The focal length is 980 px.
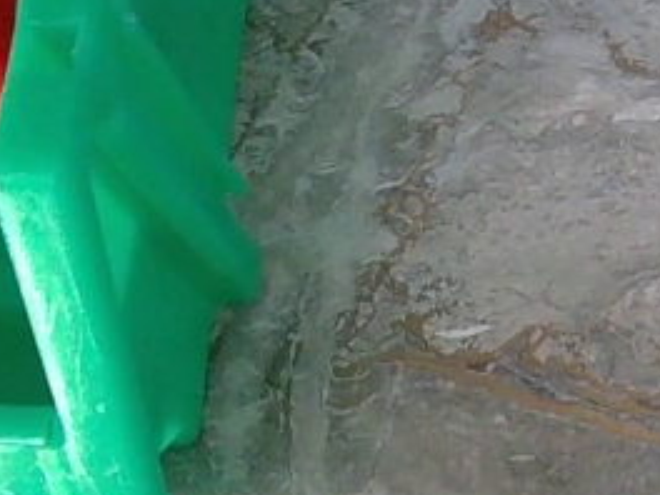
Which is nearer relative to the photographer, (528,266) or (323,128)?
(528,266)

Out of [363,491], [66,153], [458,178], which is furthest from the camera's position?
[458,178]

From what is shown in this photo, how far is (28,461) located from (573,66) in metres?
0.126

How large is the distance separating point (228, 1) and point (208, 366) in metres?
0.075

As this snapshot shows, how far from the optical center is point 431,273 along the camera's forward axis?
0.186 m

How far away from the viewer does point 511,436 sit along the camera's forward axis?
17.0cm

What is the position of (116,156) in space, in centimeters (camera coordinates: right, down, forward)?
(-2.6, -1.1, 13.0)

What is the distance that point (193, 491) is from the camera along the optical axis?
0.593 feet

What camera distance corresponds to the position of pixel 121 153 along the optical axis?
13.0cm

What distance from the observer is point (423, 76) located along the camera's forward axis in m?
0.204

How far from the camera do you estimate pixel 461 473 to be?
16.9 centimetres

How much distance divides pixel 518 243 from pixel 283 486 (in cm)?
6.3

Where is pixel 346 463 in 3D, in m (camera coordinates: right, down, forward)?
(0.003, 0.039, 0.176)

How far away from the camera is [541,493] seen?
0.539 ft

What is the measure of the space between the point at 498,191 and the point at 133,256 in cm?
7.4

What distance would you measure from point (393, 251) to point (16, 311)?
0.247ft

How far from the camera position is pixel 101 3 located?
5.08 inches

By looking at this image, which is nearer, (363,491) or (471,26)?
(363,491)

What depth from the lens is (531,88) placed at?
197mm

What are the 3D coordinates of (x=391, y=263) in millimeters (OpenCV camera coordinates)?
(12, 3, 189)

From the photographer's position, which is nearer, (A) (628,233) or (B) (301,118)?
(A) (628,233)

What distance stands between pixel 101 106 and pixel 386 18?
0.101m

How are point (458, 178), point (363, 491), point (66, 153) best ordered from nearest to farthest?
1. point (66, 153)
2. point (363, 491)
3. point (458, 178)
